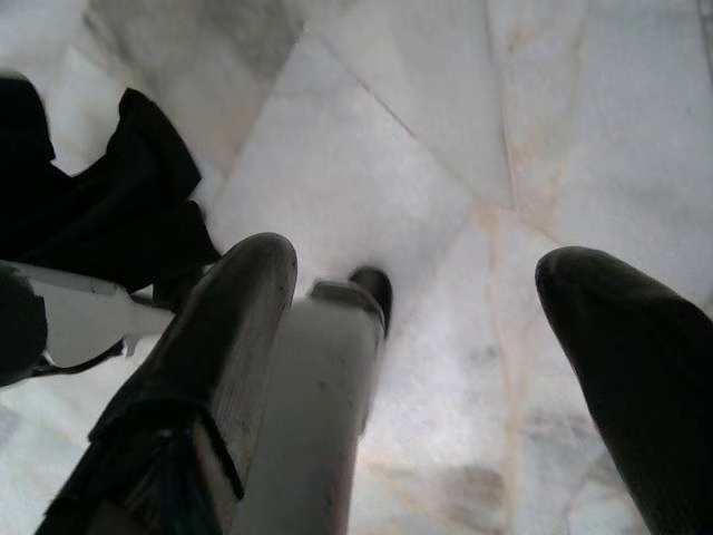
Operator: distance from camera to the spot at 406,372?
(A) 11.2 inches
(B) 24.4 inches
Robot: B
Operator: What's the camera's distance to the spot at 150,172?
(A) 24.6 inches
(B) 8.0 inches
(C) 4.5 inches
(D) 14.0 inches
Robot: A
Operator: Tell me how far into the scene the spot at 398,110 sits, measured from the camera.
(A) 46.5 inches
(B) 23.3 inches
(C) 32.9 inches
Robot: B
Operator: From the camera, how far is the spot at 162,349?
(A) 6.5 inches
(B) 4.2 inches
(C) 2.7 inches
Robot: C
